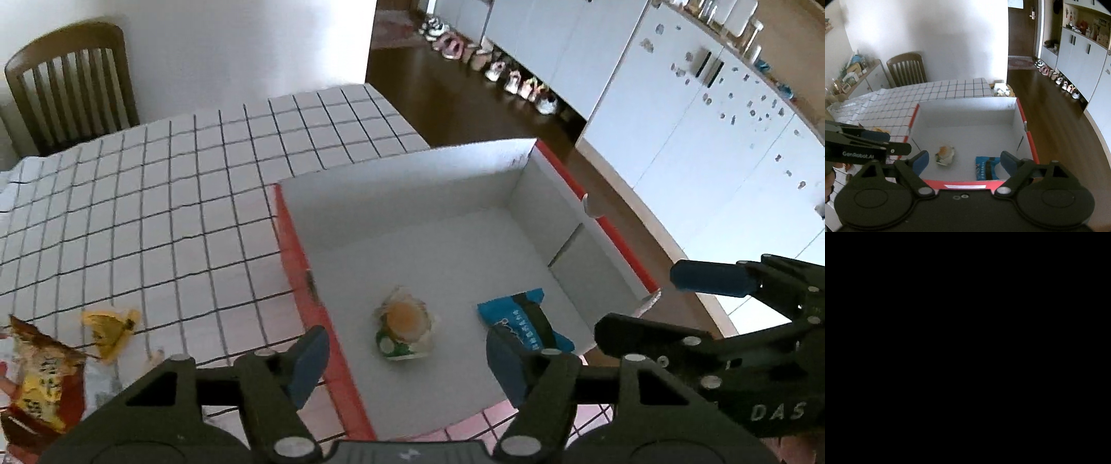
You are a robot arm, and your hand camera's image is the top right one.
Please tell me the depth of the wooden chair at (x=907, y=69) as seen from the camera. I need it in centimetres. Close to 117.4 centimetres.
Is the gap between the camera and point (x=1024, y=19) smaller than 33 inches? no
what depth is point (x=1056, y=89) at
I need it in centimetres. Its depth is about 170.7 centimetres.
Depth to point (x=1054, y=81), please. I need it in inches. The camera is 73.0 inches from point (x=1054, y=81).
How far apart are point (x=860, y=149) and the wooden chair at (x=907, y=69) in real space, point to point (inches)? Roughly 51.0 inches in a straight line.
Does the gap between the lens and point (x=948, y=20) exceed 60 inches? no
